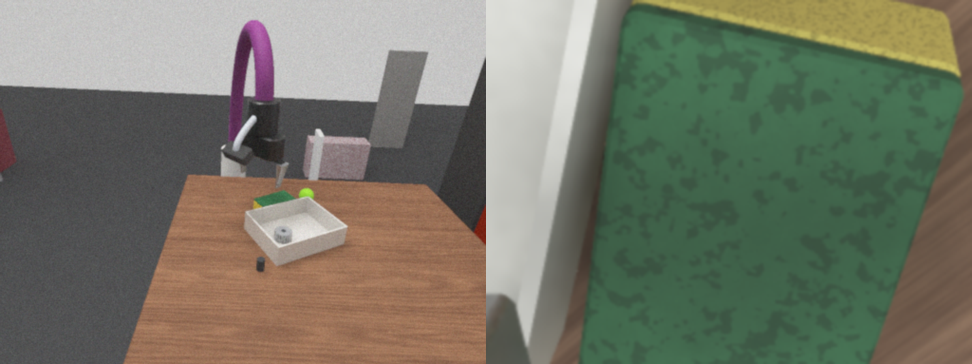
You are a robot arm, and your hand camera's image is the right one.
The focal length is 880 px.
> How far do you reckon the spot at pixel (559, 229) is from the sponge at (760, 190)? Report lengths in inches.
1.6 inches
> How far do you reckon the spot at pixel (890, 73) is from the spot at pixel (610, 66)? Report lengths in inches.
2.4 inches
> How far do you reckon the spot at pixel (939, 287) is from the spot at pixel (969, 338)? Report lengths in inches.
0.8 inches
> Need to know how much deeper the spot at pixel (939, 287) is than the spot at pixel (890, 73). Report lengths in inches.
2.9 inches
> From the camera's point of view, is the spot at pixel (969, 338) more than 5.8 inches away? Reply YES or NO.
YES
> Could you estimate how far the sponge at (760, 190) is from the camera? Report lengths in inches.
6.9 inches
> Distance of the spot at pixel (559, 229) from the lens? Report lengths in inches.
7.2 inches
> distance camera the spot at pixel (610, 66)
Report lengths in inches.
7.2 inches
